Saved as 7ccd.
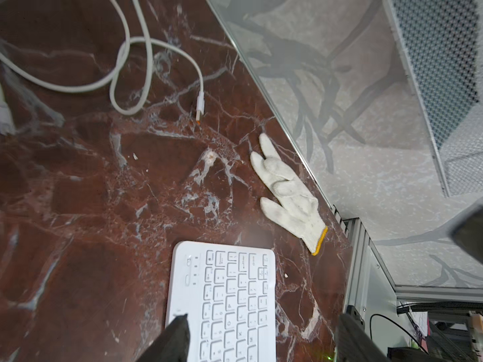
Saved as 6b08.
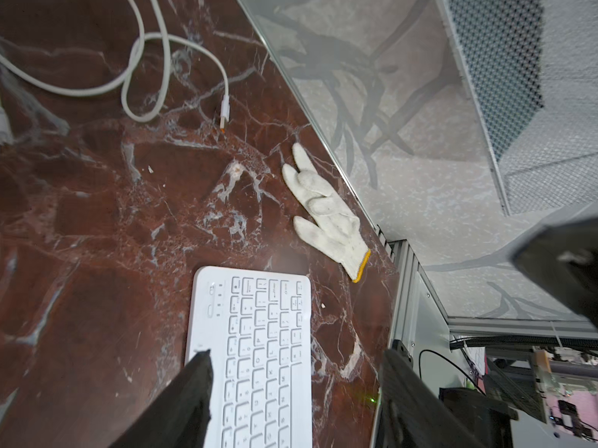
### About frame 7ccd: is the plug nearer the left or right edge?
left

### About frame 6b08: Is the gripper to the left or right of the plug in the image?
right

